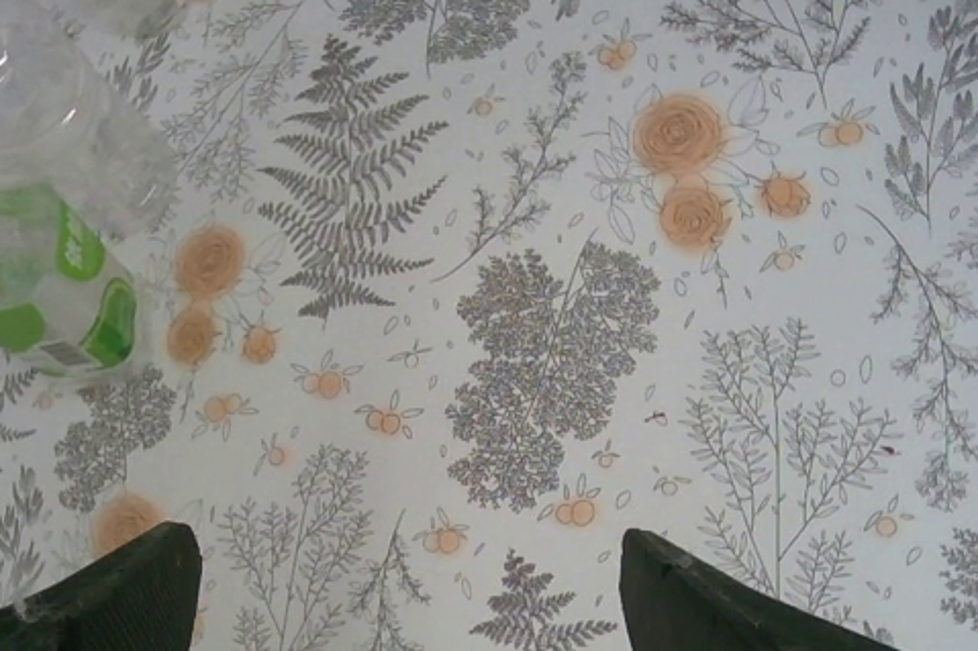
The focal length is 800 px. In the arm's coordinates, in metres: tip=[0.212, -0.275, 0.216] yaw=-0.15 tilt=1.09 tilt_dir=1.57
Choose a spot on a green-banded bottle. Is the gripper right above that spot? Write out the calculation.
Green-banded bottle: at (35, 280)
Going straight down, the gripper lands at: (541, 578)
Error right in the picture ≈ -0.192 m
Error up in the picture ≈ 0.119 m
Picture right, in the arm's axes = (cos(yaw), sin(yaw)) = (cos(-0.15), sin(-0.15)) = (0.989, -0.149)
Picture up, in the arm's axes = (-sin(yaw), cos(yaw)) = (0.149, 0.989)
Move = error right × picture right + error up × picture up = -0.192 × (0.989, -0.149) + 0.119 × (0.149, 0.989) = (-0.172, 0.146) m
Target = tip + move = (0.212, -0.275) + (-0.172, 0.146) = (0.040, -0.129) m
Length of the move = √((-0.172)² + 0.146²) = 0.226 m
Lined up (within 0.02 m)? 0.226 ≥ 0.02, so no
